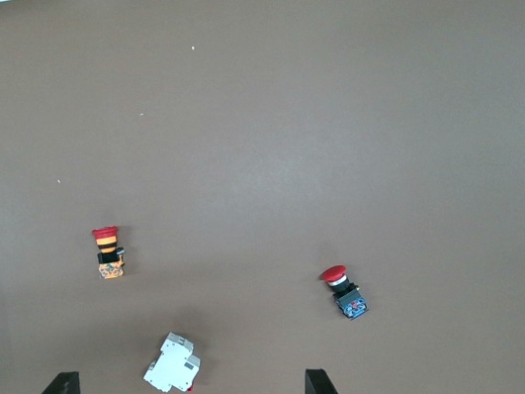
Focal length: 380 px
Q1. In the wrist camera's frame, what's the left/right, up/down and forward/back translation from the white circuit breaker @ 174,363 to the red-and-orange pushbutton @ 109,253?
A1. Left: 9.9cm; up: 16.7cm; back: 0.1cm

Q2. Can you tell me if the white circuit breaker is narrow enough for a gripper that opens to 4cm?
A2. No

